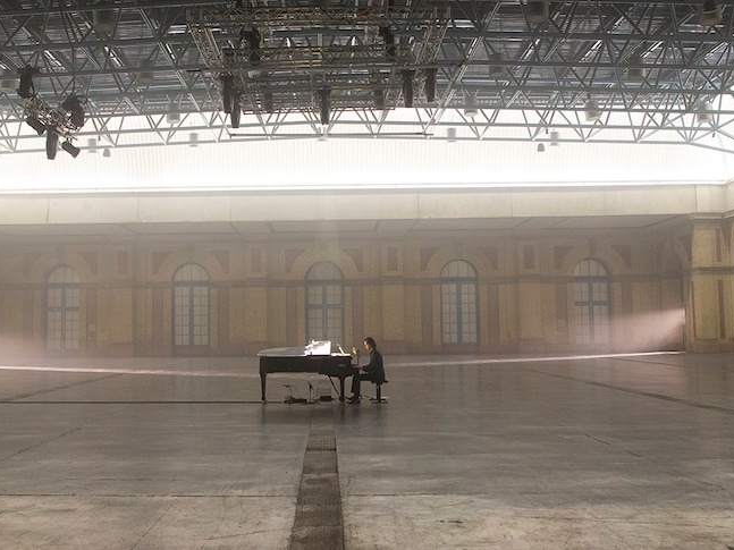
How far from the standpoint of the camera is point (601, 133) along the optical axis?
2887 cm

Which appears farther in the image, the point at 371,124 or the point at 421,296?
the point at 421,296

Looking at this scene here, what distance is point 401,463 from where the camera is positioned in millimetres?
6396

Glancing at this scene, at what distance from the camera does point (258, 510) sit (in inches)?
187

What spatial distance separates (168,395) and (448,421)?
19.5 feet

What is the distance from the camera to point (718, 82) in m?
23.4

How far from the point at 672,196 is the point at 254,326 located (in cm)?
1834

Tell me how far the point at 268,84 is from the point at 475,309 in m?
17.9

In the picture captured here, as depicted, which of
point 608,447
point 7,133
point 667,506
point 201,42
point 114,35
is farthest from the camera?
point 7,133

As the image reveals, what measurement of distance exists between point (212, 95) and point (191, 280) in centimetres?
1193

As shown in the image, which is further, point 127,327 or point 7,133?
point 127,327

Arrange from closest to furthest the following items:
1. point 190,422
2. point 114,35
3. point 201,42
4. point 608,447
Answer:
point 608,447 < point 190,422 < point 201,42 < point 114,35

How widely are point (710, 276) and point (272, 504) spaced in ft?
92.3

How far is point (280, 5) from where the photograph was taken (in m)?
13.7

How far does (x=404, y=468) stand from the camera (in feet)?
20.1

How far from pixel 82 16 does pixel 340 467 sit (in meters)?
15.2

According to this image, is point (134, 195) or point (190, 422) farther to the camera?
point (134, 195)

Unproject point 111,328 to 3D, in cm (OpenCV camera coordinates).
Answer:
(-1180, 247, 3034)

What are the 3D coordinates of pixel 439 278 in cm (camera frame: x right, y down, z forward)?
(330, 16, 3115)

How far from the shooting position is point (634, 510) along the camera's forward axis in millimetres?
4827

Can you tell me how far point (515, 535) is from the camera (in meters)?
4.26

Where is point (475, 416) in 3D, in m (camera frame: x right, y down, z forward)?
(1.55, 2.03, 9.74)

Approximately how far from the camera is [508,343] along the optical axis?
102 feet
